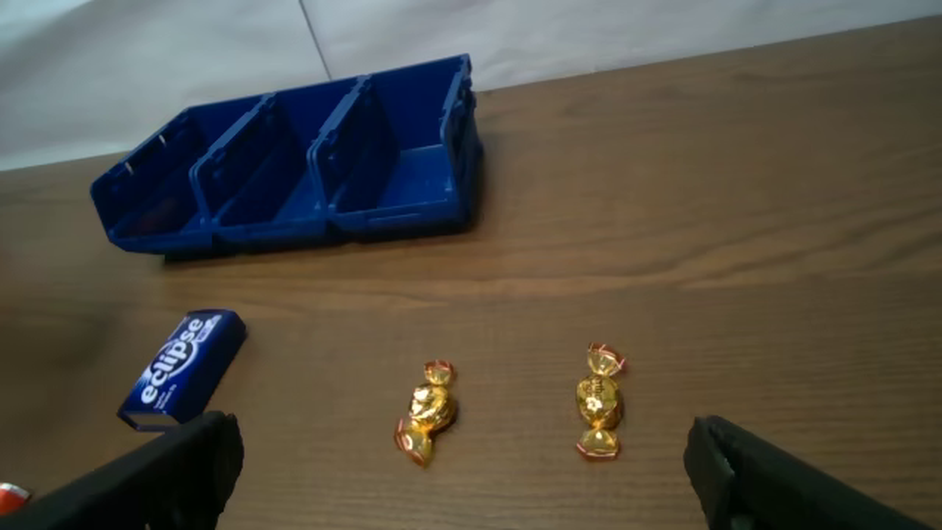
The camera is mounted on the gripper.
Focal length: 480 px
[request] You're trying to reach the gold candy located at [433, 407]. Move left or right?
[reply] left
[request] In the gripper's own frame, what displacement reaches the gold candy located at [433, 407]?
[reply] 20 mm to the left / 101 mm down / 107 mm forward
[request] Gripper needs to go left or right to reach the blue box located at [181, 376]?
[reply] left
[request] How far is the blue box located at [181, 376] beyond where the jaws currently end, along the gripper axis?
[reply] 141 mm
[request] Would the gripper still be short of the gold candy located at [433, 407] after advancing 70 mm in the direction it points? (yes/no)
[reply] yes
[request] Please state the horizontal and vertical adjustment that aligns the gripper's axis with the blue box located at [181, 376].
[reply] 171 mm to the left / 114 mm down
